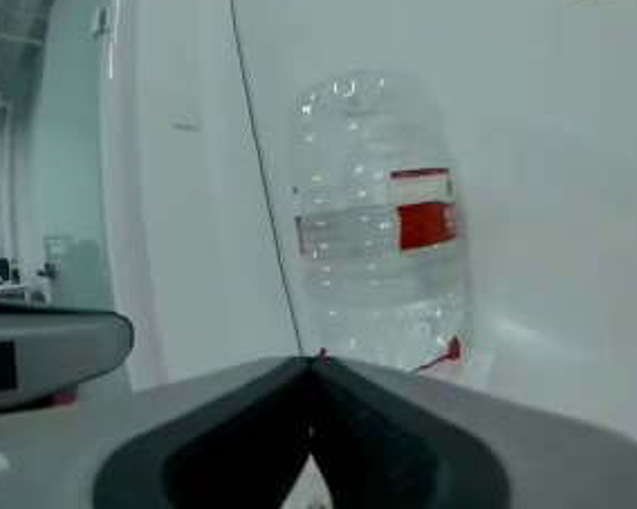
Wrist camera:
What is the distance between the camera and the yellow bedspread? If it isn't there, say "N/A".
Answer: N/A
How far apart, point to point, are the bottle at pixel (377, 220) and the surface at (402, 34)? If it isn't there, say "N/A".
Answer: 0.424 meters
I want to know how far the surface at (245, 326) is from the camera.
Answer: 0.969 meters
